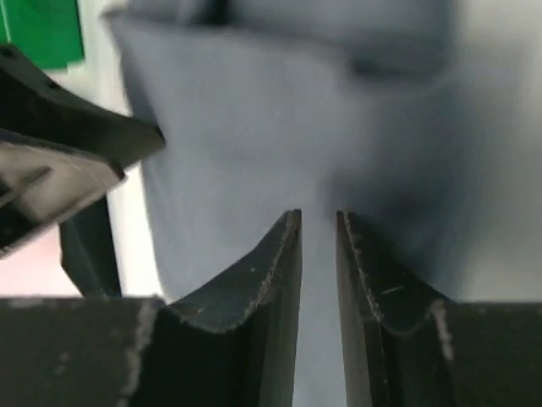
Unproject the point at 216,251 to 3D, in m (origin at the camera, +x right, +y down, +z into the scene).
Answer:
(-0.027, 0.024, 0.258)

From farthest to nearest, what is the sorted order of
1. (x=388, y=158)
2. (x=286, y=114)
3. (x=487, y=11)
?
(x=286, y=114) > (x=388, y=158) > (x=487, y=11)

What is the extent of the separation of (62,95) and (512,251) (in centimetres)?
27.0

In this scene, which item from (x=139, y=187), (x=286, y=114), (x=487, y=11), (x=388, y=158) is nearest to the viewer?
(x=487, y=11)

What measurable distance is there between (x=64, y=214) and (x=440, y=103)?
0.21 meters

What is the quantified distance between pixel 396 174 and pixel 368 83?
0.03m

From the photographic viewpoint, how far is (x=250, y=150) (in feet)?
0.67

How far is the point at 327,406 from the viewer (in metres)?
0.20

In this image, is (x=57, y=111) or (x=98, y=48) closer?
(x=57, y=111)

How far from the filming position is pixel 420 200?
5.00 inches

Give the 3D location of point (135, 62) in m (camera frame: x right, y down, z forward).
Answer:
(-0.075, -0.079, 0.277)

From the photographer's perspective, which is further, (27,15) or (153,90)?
(27,15)

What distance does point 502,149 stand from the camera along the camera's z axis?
0.350 feet

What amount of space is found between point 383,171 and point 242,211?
0.322 ft

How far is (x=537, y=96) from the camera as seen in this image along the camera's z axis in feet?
0.32

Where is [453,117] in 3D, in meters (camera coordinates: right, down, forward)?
(0.044, -0.021, 0.114)

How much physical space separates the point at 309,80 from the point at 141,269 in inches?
13.65

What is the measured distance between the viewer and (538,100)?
0.10 m

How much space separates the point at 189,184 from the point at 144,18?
0.09 m

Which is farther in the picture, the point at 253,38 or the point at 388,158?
the point at 253,38

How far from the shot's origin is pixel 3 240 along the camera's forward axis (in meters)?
0.27

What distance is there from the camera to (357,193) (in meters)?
0.15

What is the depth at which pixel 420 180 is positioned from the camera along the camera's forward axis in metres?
0.13
